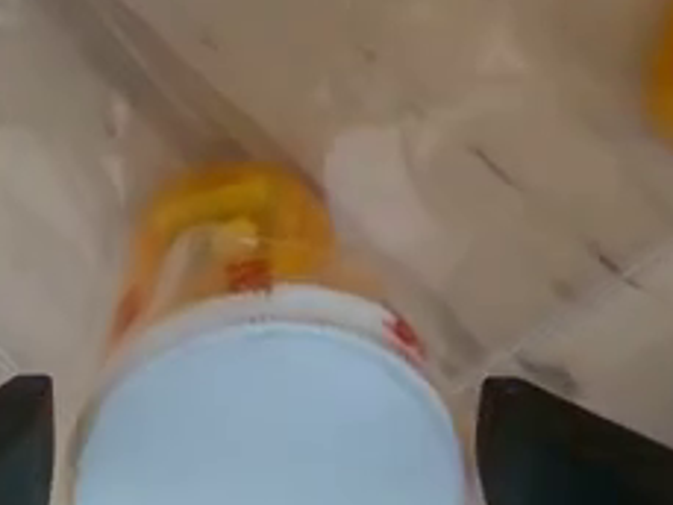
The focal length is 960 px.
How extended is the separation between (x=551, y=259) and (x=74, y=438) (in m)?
0.106

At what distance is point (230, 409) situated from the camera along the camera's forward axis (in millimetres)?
101

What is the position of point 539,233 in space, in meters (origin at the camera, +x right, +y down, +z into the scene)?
(0.036, -0.003, 0.180)

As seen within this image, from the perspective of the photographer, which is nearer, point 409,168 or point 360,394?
point 360,394

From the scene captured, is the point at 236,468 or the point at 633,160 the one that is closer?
the point at 236,468

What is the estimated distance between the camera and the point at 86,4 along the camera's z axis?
0.497ft

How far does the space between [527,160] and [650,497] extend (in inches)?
4.01

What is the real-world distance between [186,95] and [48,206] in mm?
32

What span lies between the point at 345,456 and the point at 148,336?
0.025m

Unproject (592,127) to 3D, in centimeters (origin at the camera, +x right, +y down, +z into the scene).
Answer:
(4.3, -2.2, 17.4)

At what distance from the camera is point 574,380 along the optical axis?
194mm

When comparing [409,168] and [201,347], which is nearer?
[201,347]

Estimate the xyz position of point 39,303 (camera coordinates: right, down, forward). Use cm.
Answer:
(-5.5, 1.0, 17.1)

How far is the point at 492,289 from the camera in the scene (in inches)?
7.22

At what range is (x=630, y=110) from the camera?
174 mm

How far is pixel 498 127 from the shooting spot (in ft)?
0.562

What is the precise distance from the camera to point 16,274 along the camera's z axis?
0.167 meters

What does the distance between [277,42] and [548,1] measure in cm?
4.5

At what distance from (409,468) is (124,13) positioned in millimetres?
89

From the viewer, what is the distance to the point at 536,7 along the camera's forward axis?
0.164m

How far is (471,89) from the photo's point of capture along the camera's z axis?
16.8cm
